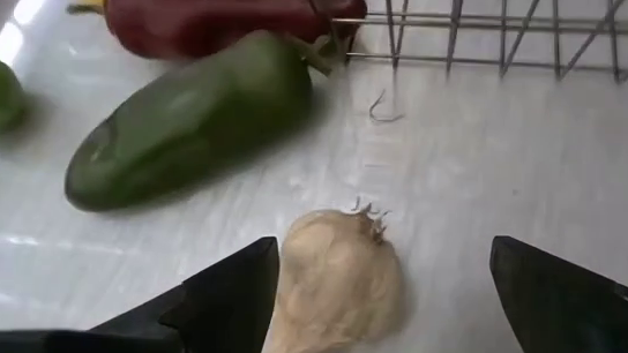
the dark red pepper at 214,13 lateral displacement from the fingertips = 7cm left
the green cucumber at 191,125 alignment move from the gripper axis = 7cm left and 3cm up
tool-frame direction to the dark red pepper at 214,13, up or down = up
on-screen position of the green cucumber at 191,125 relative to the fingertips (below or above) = above
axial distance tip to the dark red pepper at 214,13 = 10cm
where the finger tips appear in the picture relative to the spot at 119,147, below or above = below
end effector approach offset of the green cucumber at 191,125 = 5cm
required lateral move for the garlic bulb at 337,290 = left
